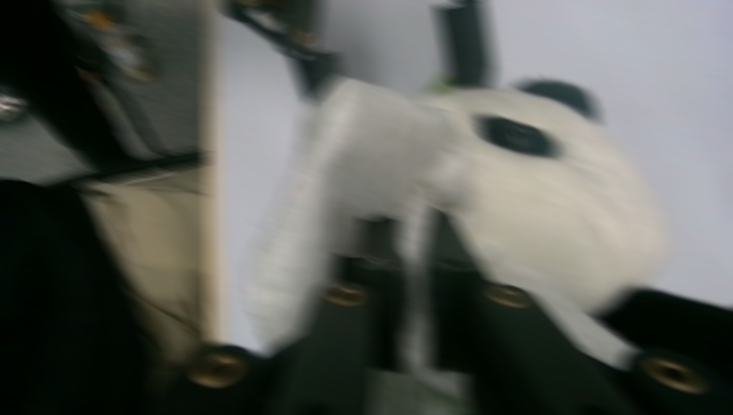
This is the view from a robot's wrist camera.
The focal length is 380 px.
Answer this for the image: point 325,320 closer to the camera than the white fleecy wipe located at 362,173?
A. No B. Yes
B
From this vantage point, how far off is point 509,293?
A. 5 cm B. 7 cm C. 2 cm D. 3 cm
B
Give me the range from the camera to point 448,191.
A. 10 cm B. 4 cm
A
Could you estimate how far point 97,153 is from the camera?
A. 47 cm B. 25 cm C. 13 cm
A
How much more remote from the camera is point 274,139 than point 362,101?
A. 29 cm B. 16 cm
B
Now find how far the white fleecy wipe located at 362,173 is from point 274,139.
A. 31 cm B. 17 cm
B
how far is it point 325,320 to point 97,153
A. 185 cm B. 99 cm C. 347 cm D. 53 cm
D
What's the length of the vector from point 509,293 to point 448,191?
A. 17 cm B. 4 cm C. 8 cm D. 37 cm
B
